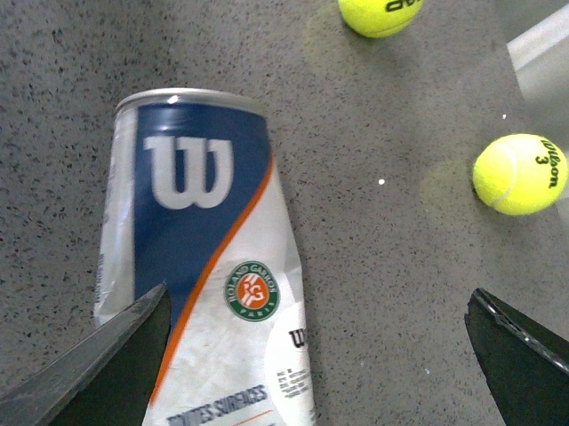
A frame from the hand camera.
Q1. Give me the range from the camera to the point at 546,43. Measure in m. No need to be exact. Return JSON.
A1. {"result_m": 0.36}

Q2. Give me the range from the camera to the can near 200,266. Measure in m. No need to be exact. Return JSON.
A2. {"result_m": 0.16}

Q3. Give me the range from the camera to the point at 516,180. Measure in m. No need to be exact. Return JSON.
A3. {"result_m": 0.27}

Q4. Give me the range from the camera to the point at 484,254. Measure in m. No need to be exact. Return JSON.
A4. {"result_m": 0.32}

